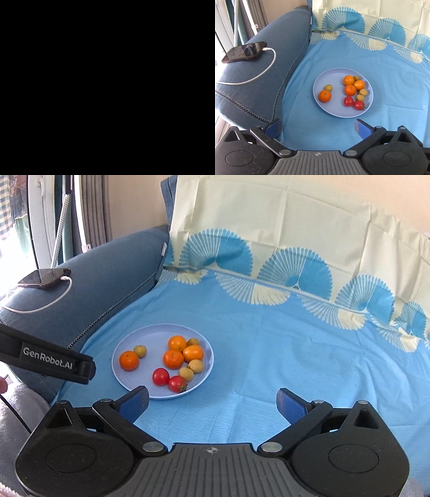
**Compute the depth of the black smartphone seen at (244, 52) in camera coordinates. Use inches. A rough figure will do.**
About 10 in

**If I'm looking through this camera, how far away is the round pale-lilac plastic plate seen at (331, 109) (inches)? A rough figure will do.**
About 13 in

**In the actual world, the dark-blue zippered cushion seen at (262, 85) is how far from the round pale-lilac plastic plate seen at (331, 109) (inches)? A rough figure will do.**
About 8 in

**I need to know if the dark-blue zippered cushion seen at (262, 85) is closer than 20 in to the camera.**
Yep

